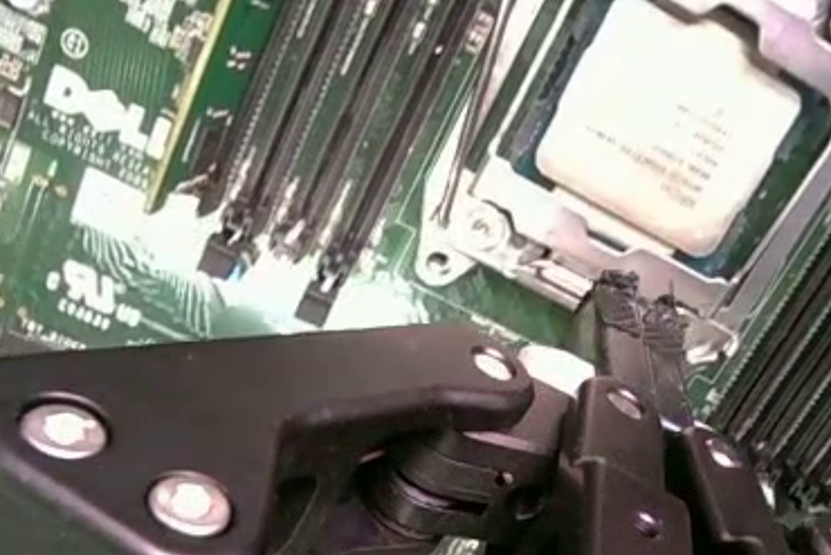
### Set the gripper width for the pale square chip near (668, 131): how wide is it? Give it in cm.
Somewhere near 4.3 cm.

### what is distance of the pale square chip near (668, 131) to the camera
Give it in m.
The camera is 0.177 m from the pale square chip near (668, 131).

